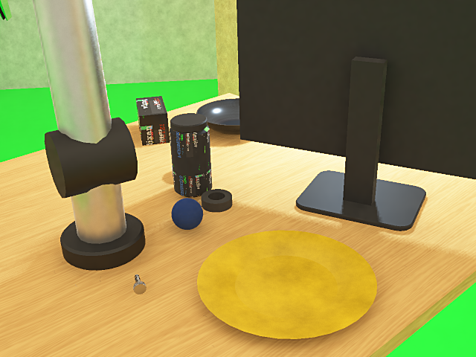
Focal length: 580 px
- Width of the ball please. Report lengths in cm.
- 5.5 cm
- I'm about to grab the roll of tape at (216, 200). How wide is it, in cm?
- 5.6 cm
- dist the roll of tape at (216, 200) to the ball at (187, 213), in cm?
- 10.4 cm
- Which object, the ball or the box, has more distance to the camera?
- the box
